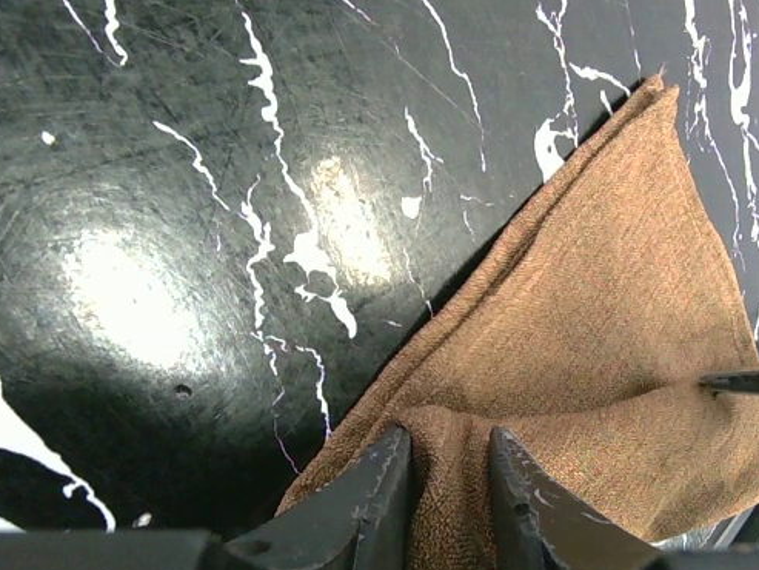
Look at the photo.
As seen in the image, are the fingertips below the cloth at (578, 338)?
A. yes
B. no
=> A.
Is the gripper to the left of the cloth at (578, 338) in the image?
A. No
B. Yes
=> B.
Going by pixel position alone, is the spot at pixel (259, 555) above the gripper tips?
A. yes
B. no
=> B.
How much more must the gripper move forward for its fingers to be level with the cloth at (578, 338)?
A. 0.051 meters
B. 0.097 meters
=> A.
